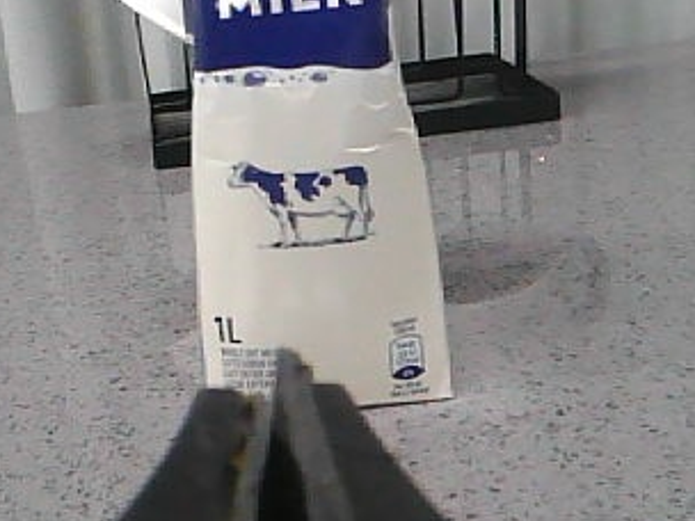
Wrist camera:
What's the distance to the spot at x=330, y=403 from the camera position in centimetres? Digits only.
11.6
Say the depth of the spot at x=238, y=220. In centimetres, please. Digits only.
31.1
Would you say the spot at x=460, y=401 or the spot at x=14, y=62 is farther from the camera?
spot at x=14, y=62
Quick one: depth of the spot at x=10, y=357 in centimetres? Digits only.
39.9
